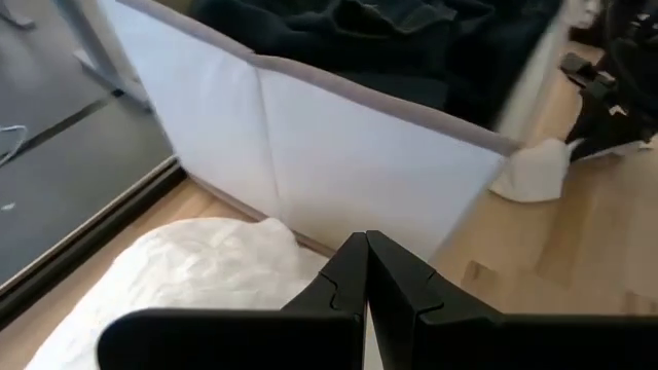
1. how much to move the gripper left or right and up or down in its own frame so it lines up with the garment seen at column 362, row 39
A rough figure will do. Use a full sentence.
To line the gripper up with the garment seen at column 362, row 39 in its own frame, it should move 1 centimeter right and 7 centimeters up.
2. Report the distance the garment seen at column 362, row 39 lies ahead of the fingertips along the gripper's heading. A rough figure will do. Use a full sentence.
The gripper's remaining advance to be level with the garment seen at column 362, row 39 is 16 centimeters.
